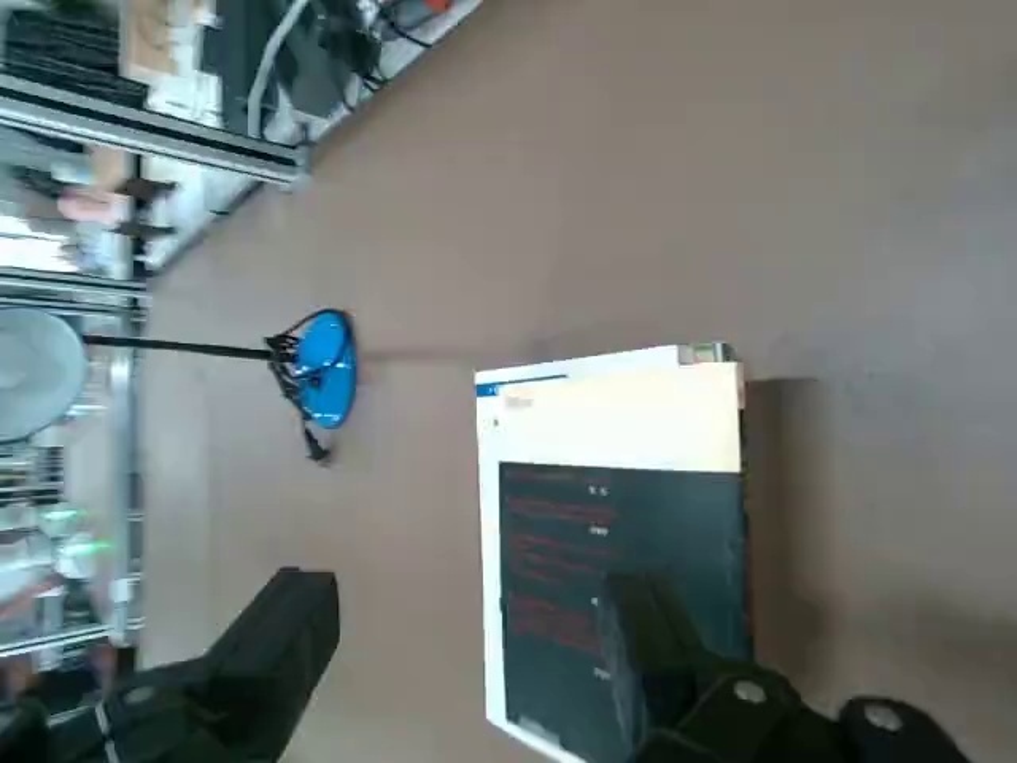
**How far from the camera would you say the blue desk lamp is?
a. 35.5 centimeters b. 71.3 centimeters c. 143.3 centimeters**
b. 71.3 centimeters

